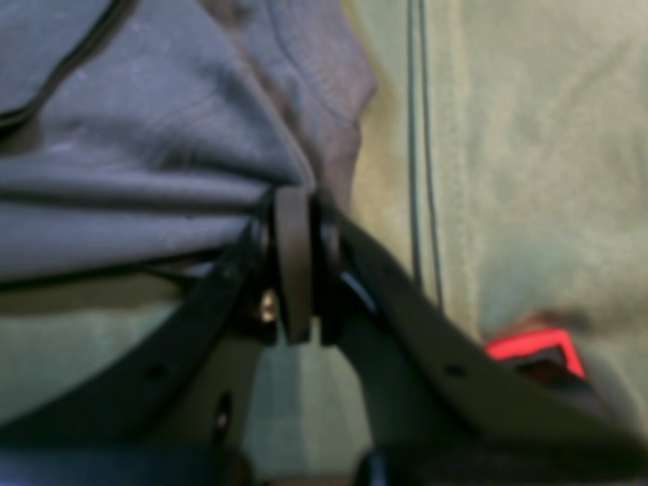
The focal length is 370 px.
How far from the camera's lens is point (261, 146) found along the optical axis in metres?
0.120

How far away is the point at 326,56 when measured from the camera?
0.417ft

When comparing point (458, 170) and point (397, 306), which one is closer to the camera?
point (397, 306)

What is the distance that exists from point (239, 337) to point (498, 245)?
0.327 ft

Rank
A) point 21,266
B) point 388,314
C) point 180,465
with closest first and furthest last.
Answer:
point 180,465 < point 388,314 < point 21,266

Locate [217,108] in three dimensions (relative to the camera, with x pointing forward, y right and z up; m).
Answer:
(0.123, -0.036, 0.045)

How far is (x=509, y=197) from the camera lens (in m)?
0.137

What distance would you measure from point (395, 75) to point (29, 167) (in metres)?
0.138

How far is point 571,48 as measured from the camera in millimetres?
145

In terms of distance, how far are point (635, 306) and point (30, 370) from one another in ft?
0.722

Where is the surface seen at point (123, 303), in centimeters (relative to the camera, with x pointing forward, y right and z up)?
(12.9, -7.2, -2.2)

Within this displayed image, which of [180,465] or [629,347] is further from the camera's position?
[629,347]

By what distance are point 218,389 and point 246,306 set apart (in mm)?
20

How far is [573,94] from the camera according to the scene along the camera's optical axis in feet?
0.466

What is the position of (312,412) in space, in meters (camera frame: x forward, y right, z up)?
(0.131, -0.004, -0.060)

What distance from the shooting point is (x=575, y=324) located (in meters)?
0.129

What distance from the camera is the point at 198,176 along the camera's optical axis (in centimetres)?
12.2

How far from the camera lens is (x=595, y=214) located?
135mm

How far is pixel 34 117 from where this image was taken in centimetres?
12.6

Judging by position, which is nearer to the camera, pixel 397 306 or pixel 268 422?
pixel 397 306

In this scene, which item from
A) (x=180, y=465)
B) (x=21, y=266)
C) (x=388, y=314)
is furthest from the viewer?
(x=21, y=266)

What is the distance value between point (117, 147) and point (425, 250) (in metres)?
0.114

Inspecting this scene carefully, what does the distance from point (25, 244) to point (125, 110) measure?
0.056 m
